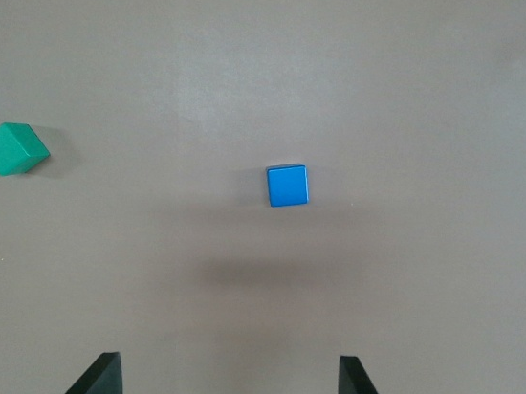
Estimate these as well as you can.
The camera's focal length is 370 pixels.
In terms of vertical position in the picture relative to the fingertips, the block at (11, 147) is further up.
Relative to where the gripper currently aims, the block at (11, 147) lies 292 millimetres to the left and 125 millimetres up.
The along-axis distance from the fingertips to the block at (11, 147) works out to 311 millimetres.
